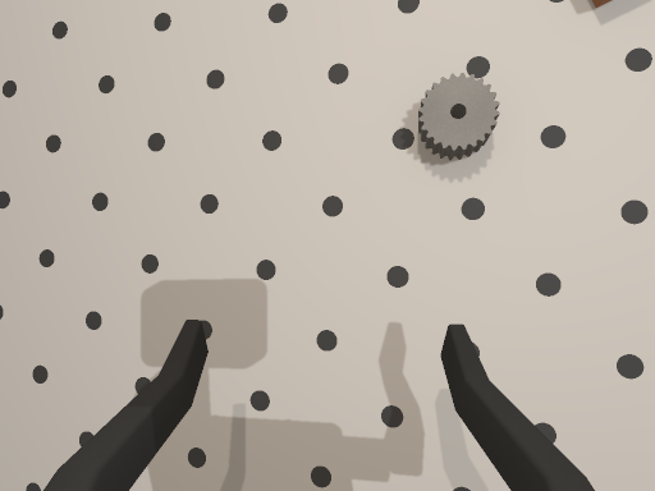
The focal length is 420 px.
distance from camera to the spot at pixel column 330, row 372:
210 millimetres
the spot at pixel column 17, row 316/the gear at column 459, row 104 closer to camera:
The gear at column 459, row 104
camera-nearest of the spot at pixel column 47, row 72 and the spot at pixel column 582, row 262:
The spot at pixel column 582, row 262
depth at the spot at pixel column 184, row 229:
229 millimetres
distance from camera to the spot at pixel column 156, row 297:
231 millimetres
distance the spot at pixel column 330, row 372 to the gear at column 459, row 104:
139 millimetres
